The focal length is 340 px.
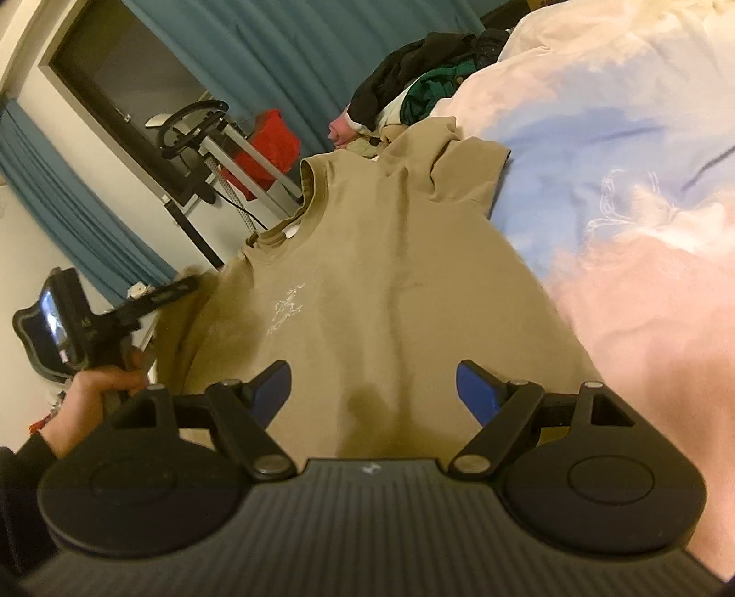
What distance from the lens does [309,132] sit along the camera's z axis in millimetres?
1335

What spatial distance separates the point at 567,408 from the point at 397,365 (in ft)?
0.451

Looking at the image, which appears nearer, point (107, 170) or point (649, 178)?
point (649, 178)

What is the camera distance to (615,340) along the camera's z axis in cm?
12.9

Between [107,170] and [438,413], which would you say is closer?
[438,413]

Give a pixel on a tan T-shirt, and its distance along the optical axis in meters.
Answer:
[367, 275], 0.288 meters

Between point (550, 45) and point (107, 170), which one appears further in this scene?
point (107, 170)

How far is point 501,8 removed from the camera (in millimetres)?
1059

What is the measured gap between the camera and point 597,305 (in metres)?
0.147

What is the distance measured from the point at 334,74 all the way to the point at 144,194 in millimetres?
1150

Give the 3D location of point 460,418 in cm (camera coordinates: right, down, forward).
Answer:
(4.4, 6.7, 16.1)

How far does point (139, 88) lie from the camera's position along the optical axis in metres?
1.254

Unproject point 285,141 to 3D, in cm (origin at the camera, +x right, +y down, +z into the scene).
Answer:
(-30.0, -49.0, 105.5)

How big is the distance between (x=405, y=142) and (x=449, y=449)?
0.328m

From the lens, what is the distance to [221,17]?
1005mm

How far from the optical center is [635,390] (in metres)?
0.108

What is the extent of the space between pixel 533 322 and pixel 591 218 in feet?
0.267

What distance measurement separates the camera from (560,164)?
226mm
